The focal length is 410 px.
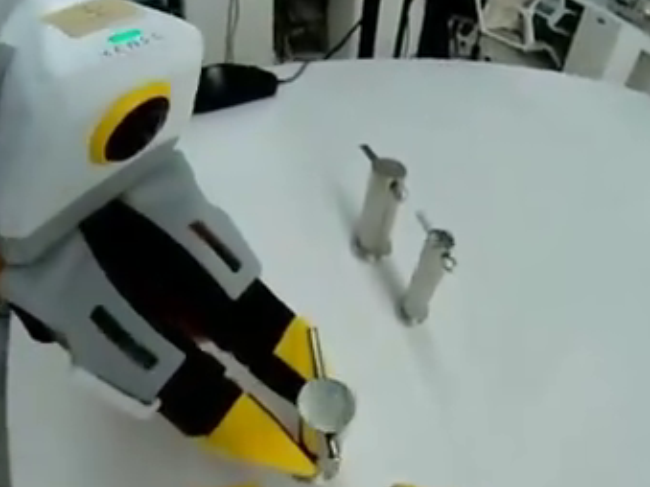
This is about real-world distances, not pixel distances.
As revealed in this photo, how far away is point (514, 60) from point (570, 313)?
3.364 meters

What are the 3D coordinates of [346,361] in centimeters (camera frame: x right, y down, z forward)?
(1.1, 6.2, 20.7)

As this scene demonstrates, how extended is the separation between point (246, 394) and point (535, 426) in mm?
162

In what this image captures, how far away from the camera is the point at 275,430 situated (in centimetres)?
13.1

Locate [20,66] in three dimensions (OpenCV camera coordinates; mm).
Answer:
(-65, -43, 64)

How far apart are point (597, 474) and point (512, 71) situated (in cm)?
57.4

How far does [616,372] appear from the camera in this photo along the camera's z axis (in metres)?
0.211

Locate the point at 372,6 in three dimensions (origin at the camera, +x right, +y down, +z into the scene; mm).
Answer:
(98, -492, 730)

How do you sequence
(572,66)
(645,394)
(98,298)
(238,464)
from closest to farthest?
(98,298)
(238,464)
(645,394)
(572,66)

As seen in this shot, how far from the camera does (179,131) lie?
13.0cm

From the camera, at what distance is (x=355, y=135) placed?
0.359m

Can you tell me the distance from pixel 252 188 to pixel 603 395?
0.925 feet

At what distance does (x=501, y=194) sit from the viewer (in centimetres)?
32.1

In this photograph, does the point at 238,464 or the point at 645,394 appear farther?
the point at 645,394

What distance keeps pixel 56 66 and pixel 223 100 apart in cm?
32.7

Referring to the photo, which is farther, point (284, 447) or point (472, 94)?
point (472, 94)

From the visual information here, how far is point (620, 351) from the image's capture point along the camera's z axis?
223mm

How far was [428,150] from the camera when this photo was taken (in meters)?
0.353

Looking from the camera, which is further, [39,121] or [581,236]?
[581,236]

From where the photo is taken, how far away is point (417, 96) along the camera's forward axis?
43.0 cm

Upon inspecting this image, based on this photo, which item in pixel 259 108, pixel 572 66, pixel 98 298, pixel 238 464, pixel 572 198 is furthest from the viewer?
pixel 572 66

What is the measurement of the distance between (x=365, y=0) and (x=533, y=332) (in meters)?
0.749

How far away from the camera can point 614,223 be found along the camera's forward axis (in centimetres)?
32.0
